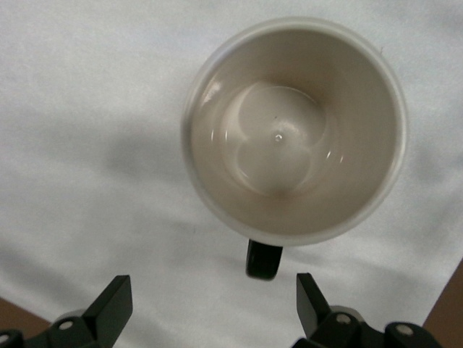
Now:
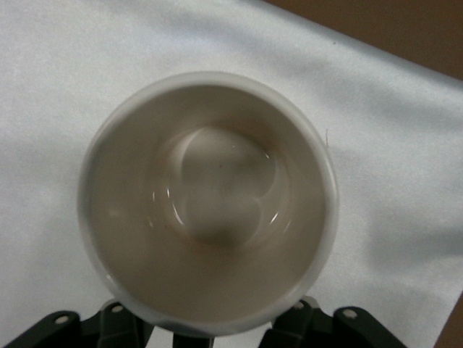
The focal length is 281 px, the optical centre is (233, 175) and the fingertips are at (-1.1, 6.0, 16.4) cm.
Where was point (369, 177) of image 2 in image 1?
[422, 94]
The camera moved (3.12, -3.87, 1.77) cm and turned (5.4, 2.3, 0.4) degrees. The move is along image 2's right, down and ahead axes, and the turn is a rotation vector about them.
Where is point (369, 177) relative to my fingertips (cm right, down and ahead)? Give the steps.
Same point in image 1: (422, 94)
Lens distortion: small
With the camera's turn undone = (422, 94) rotated by (-5.4, -2.3, -0.4) degrees = (402, 122)
Shift in y = 122 - 177 = -55 px
Pixels from centre = 122 - 175 = -53 px
Depth = (focal length × move down - pixels from centre × move ahead) / shift = (281 × (-3.87) - (-53) × 1.77) / (-55) = (-1087.47 - (-93.81)) / (-55) = -993.66 / (-55) = 18.1 cm
Right of the camera = (x - centre x) × depth / focal length = (369 - 233) × 18.1 / 281 = 8.8 cm
Down from the camera = (y - centre y) × depth / focal length = (177 - 175) × 18.1 / 281 = 0.1 cm
Offset = (right, down, depth) - fingertips = (8.8, 0.1, 18.1) - (-1.1, 6.0, 16.4) = (9.9, -5.9, 1.7) cm
Between the fingers? no
